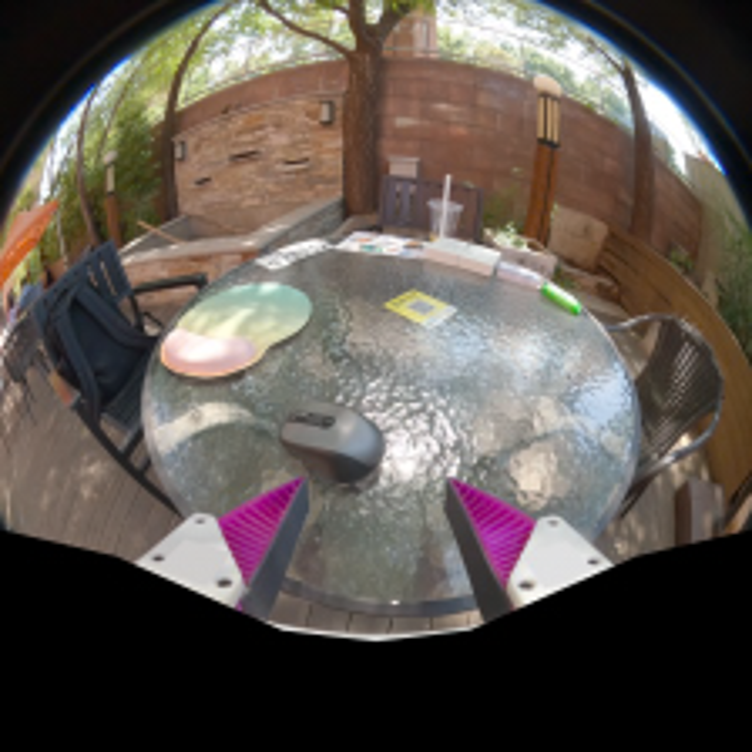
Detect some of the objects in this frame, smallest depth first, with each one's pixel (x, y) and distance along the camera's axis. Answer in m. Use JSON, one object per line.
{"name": "black computer mouse", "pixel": [340, 444], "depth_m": 0.220}
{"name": "pastel mouse pad", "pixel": [229, 330], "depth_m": 0.382}
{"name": "yellow square card", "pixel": [417, 307], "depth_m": 0.444}
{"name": "green marker", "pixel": [555, 293], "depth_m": 0.498}
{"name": "white box", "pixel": [481, 260], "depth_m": 0.563}
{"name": "clear plastic cup", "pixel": [454, 209], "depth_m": 0.623}
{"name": "black metal chair", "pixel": [401, 199], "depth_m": 1.193}

